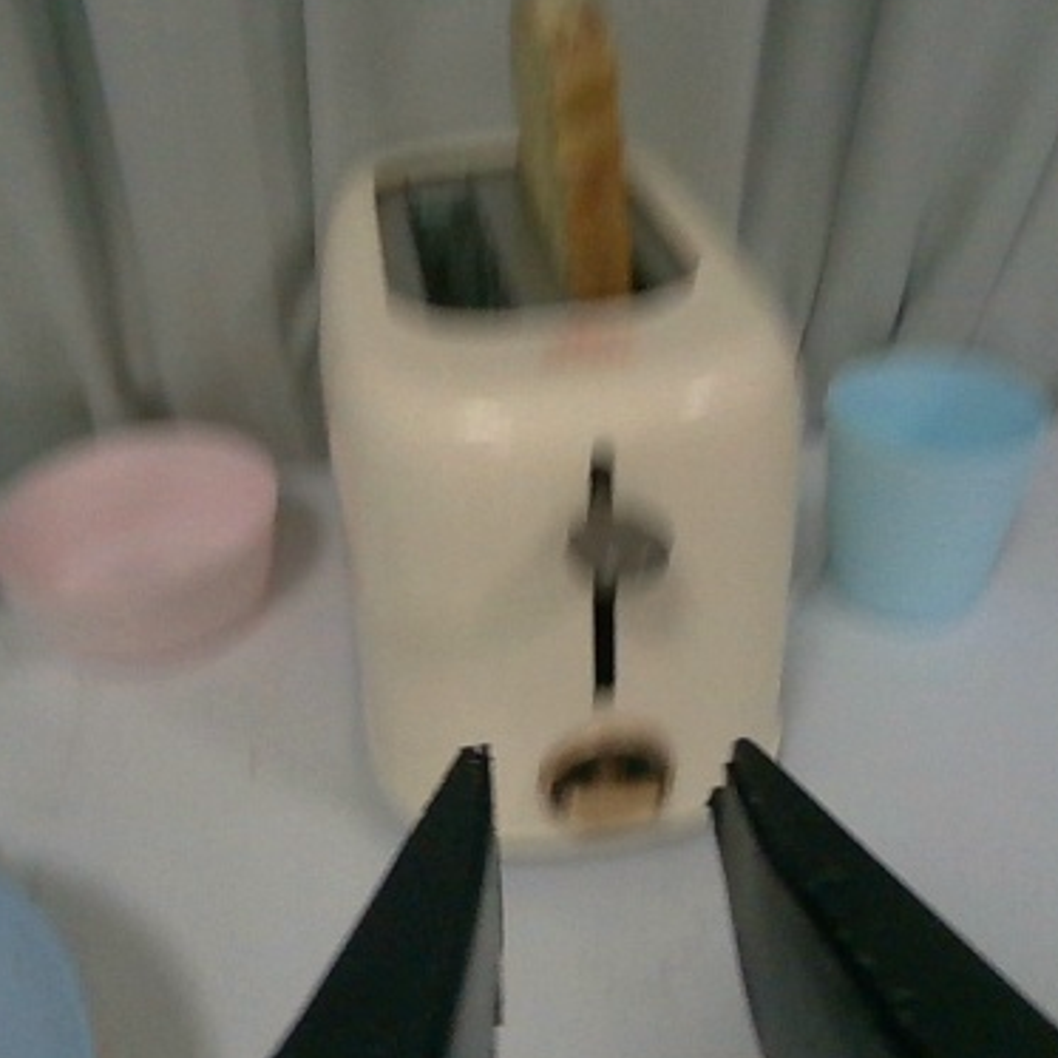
To grasp the toaster located at x=568, y=472, what opening width is needed? [m]
Answer:
0.12
How long is the toaster located at x=568, y=472, measured along its longest visible side? [m]
Answer:
0.17
